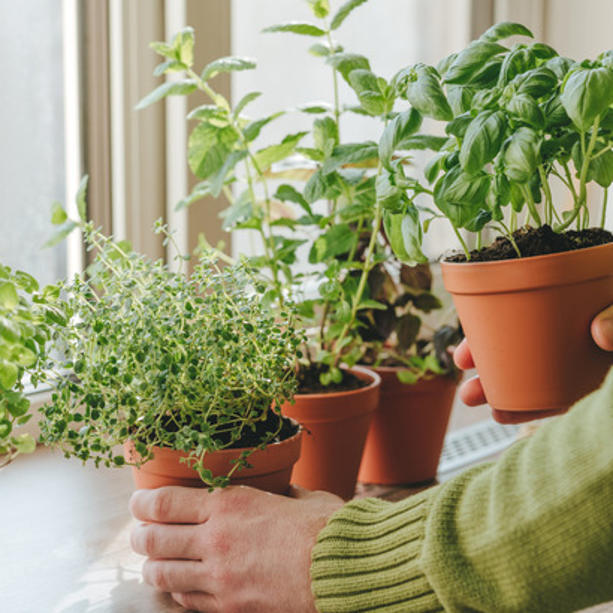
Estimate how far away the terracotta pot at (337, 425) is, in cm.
107.3
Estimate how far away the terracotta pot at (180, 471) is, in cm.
89.0
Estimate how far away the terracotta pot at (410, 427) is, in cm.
122.4
